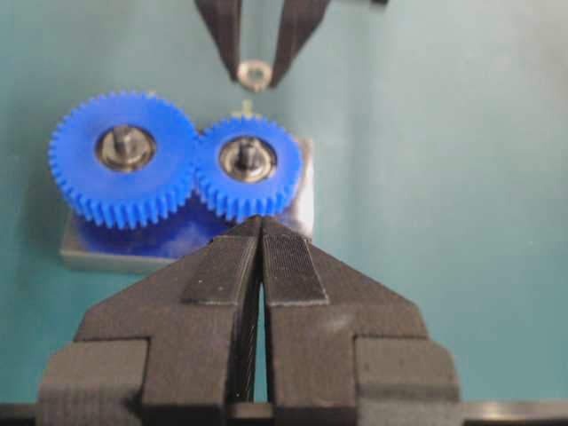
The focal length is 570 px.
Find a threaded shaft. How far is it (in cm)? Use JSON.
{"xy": [125, 139], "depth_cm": 30.0}
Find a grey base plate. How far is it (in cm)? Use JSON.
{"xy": [98, 253], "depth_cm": 31.9}
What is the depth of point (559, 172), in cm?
40.3
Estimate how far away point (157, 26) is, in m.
0.438
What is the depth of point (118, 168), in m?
0.304
